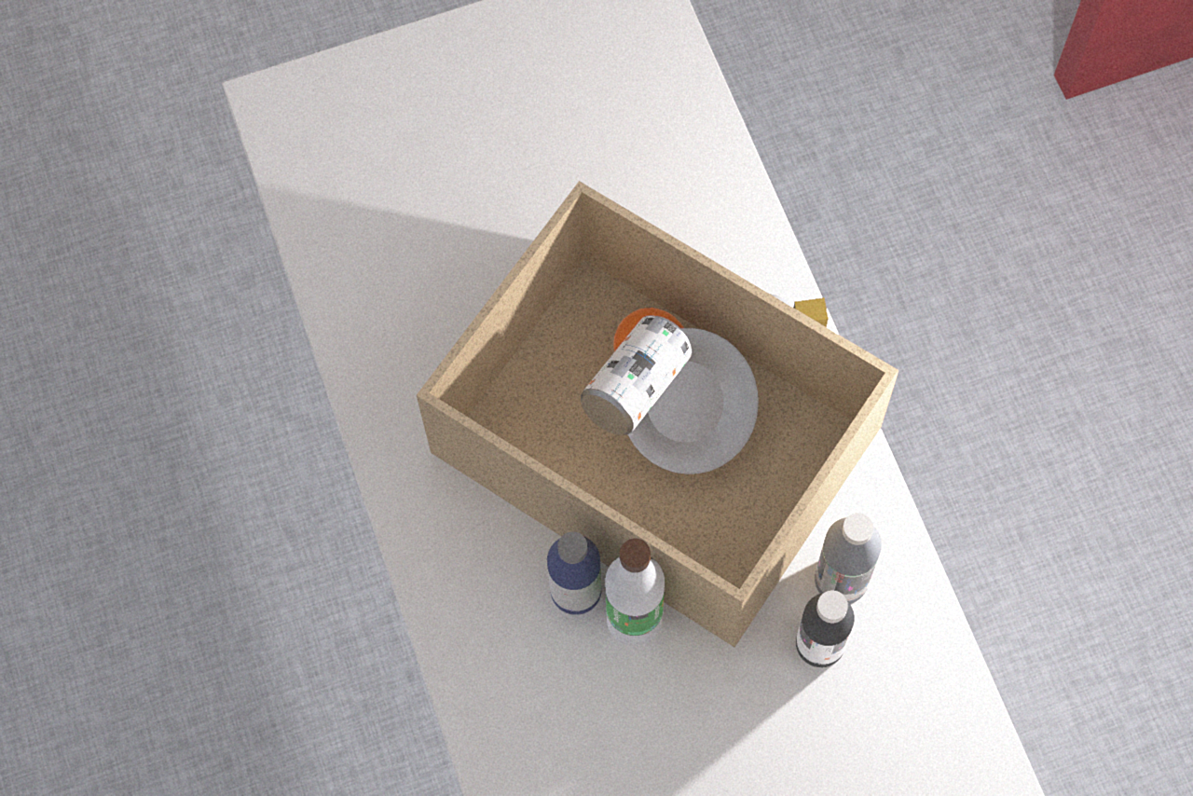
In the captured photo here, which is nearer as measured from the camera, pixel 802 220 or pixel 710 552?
pixel 710 552

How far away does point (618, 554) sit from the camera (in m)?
2.19

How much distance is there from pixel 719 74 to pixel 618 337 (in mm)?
397

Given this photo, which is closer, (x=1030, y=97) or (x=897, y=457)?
(x=897, y=457)

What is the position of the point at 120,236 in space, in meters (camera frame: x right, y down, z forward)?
(-0.750, -0.255, 3.271)

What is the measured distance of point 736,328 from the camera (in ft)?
7.50

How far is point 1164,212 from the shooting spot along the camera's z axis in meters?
3.26

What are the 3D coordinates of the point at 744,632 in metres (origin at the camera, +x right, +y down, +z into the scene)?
(0.158, 0.250, 2.216)

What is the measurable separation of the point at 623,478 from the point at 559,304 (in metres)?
0.22

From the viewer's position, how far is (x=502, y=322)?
2.24 m

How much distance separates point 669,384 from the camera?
89.04 inches

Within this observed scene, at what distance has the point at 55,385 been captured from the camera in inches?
125.06

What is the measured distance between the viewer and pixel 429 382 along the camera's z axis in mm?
2151

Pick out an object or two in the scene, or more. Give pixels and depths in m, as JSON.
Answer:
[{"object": "plate", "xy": [701, 409], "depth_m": 2.270}]

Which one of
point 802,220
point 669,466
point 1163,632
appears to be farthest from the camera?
point 802,220

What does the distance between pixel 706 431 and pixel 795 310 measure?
0.18m

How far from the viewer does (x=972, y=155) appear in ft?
10.84

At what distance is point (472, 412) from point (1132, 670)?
1.19 metres
